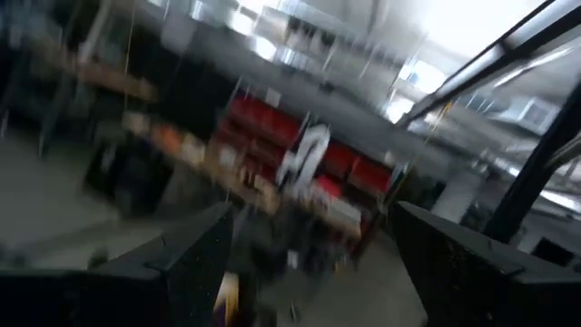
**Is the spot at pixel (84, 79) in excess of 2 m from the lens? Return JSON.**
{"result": true}

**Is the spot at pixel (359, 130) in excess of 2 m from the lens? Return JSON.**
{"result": true}

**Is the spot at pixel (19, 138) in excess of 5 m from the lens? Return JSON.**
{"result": false}

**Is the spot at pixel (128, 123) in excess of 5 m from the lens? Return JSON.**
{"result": false}

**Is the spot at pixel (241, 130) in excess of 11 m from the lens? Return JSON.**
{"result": false}

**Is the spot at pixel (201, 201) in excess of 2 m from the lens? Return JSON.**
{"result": true}

